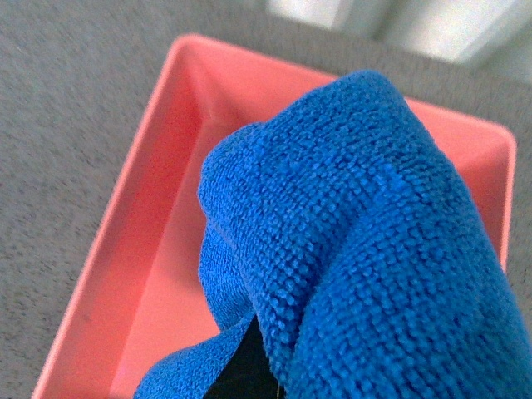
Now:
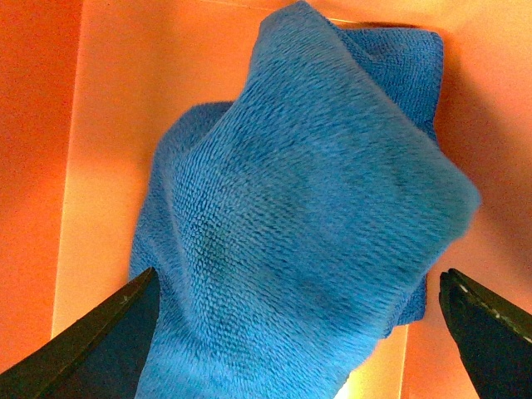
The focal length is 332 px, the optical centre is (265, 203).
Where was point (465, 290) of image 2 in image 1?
on the gripper
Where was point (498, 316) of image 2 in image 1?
on the gripper
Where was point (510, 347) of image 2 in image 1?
on the gripper
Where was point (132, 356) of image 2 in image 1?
on the gripper
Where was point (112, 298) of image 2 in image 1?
on the gripper
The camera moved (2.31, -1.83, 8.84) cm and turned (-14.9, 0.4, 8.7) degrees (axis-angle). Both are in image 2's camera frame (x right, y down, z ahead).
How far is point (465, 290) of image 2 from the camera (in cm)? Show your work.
In image 1: it moves with the camera, so can't triangulate
Depth: about 8.8 cm
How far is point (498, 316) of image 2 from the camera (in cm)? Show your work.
In image 1: it moves with the camera, so can't triangulate
Depth: about 7.7 cm
